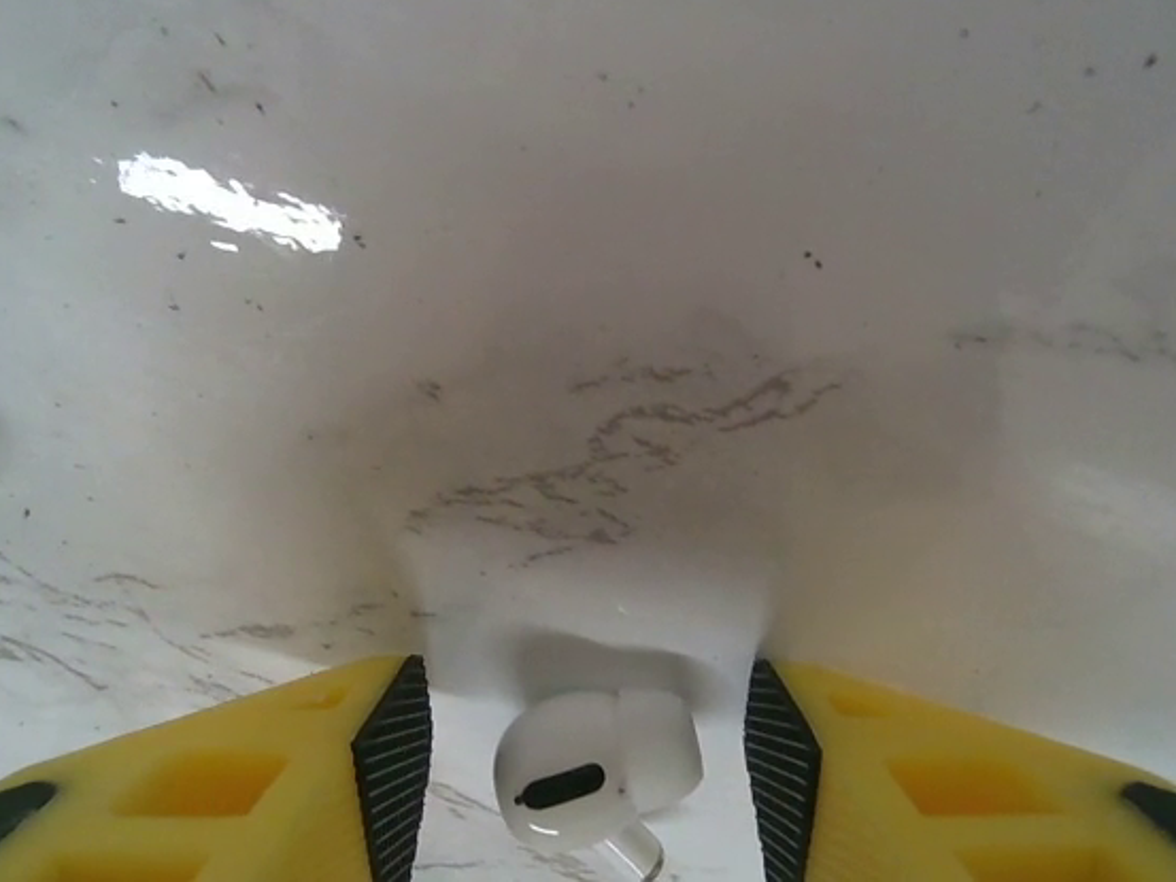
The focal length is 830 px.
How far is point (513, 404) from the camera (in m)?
0.07
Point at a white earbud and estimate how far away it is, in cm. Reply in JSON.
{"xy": [592, 759], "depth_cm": 8.5}
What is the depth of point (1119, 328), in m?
0.06
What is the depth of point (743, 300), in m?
0.07
